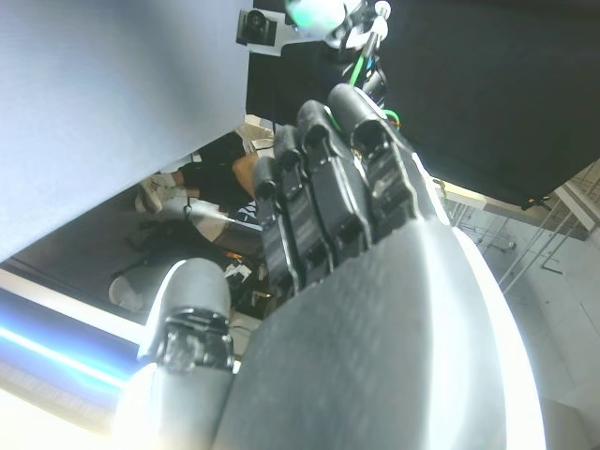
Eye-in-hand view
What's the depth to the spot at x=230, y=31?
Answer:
About 49.1 cm.
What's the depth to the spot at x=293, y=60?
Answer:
About 76.1 cm.
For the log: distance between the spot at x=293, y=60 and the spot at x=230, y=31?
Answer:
Best guess: 30.1 cm.
